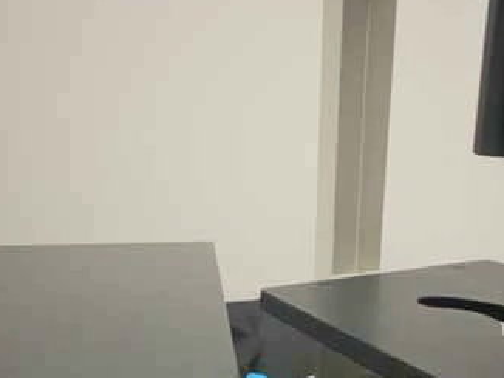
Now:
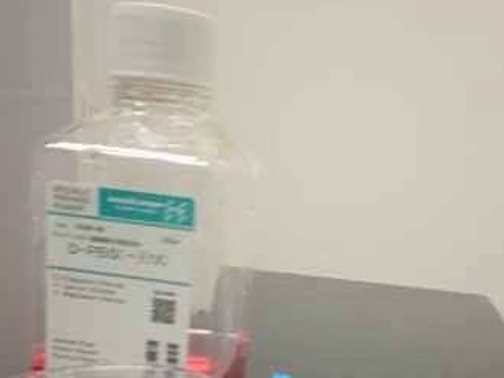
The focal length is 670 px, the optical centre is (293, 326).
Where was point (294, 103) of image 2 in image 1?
[2, 59]
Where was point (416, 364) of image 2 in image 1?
[94, 318]
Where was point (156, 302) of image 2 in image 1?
out of view
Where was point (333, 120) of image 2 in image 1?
[50, 75]
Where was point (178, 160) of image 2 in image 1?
out of view
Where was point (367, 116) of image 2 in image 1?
[86, 69]
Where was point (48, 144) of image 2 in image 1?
out of view
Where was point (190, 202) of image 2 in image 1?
out of view
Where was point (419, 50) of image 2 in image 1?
out of view
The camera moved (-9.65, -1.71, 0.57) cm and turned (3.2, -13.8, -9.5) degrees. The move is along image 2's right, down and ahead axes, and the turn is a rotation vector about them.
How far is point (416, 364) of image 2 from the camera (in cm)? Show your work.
In image 1: (94, 318)
Lens distortion: small
Without the rotation = (94, 318) rotated by (-3.2, 13.8, 9.5) degrees = (261, 337)
Parallax in x = 261 - 416 = -155 px
Pixels from centre = 261 - 293 = -32 px
Depth = (focal length * move right - pixels from centre * move ahead) / parallax = (670 * (-9.65) - (-32) * 0.57) / (-155) = (-6465.5 - (-18.24)) / (-155) = -6447.26 / (-155) = 41.6 cm
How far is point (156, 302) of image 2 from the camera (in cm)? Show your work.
In image 1: out of view, so can't triangulate
Depth by eye ≈ 25.1 cm
